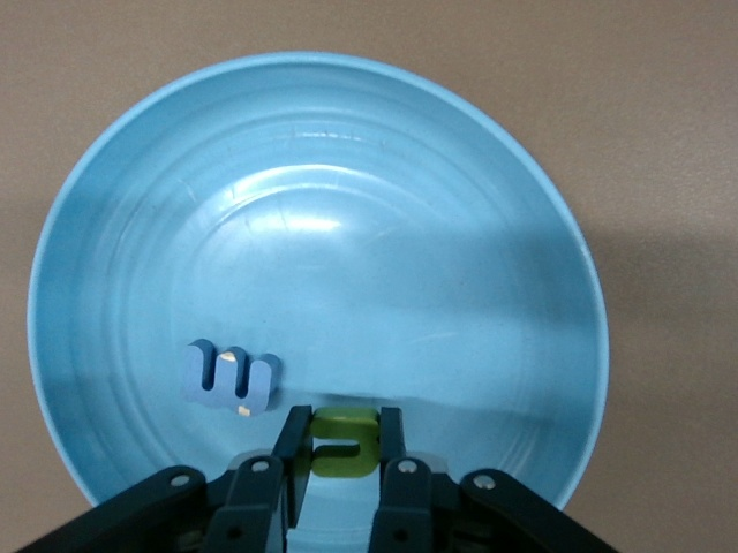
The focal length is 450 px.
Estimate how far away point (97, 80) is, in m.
0.171
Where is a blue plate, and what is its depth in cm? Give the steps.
Location: (323, 232)
Edges: (32, 276), (599, 283)
Span in the image = √((599 - 32)² + (283 - 276)²) = 567 px
Physical span ≈ 18.8 cm
Distance from the camera = focal length · physical span / span in the image = 450 · 18.8 / 567 = 14.9 cm
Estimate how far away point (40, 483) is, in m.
0.202
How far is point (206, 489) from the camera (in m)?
0.114
